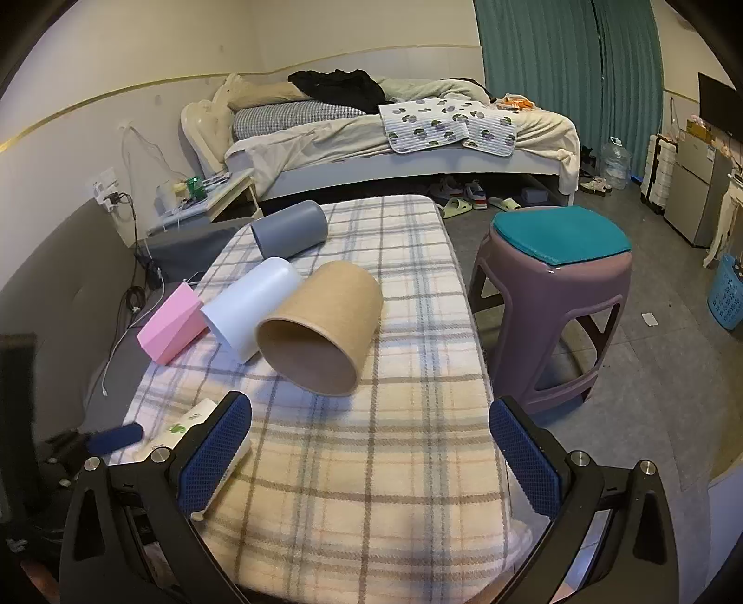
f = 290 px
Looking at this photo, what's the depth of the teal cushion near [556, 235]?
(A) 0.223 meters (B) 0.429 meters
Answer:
B
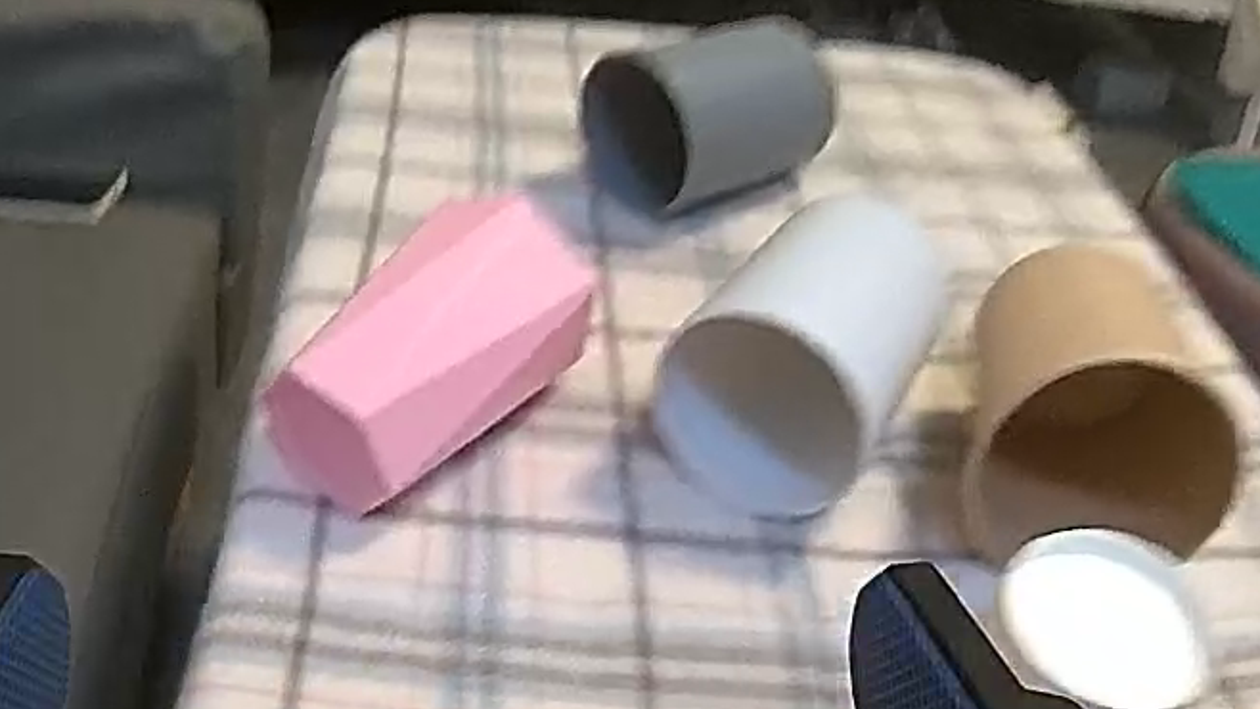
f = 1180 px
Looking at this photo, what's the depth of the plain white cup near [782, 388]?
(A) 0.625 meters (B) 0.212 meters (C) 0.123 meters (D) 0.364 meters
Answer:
D
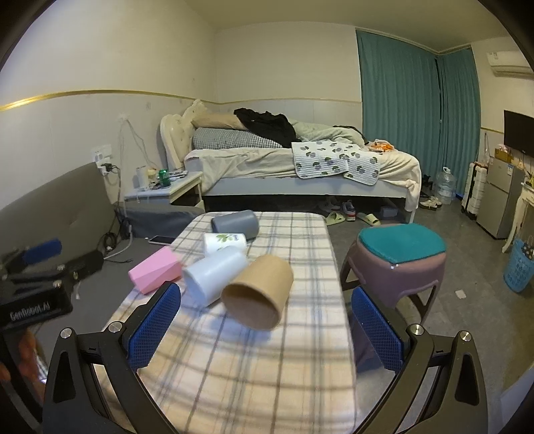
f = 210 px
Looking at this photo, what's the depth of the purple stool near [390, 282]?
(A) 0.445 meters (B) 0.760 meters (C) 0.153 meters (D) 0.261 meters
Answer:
A
